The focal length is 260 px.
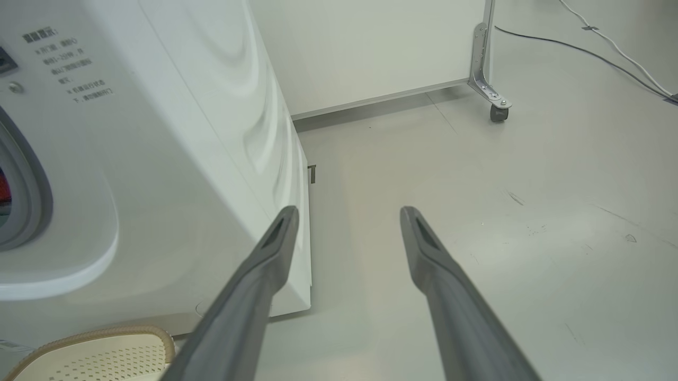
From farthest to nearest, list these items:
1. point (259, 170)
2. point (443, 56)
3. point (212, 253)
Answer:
point (443, 56)
point (259, 170)
point (212, 253)

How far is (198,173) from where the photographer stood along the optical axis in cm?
23.1

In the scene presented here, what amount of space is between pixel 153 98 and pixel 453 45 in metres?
0.901

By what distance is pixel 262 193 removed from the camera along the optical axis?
360 millimetres

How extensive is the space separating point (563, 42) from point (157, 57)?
1603mm

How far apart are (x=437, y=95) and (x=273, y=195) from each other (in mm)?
893

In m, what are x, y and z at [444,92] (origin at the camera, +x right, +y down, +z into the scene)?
(0.430, -0.461, 1.013)

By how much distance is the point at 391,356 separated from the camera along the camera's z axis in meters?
0.410

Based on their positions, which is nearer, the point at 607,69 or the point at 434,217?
the point at 434,217

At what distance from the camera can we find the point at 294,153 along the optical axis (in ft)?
2.219

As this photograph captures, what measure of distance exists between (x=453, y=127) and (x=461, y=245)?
1.563 feet

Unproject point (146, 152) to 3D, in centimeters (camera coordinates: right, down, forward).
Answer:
(-15.3, -4.7, 21.0)

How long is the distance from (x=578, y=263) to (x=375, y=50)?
0.749m

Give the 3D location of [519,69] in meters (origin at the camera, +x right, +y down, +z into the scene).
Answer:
(0.745, -0.565, 1.017)

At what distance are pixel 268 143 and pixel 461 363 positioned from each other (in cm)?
44.3

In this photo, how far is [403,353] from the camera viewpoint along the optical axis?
40.9 cm

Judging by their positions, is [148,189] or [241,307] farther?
[148,189]

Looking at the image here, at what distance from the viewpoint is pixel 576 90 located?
82.3cm

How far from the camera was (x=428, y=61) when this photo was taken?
0.825 meters

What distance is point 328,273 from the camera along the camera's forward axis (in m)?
0.549

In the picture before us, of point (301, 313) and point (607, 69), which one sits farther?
point (607, 69)

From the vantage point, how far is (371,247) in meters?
0.575

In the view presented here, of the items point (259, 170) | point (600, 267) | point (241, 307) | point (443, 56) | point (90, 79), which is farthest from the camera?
point (443, 56)
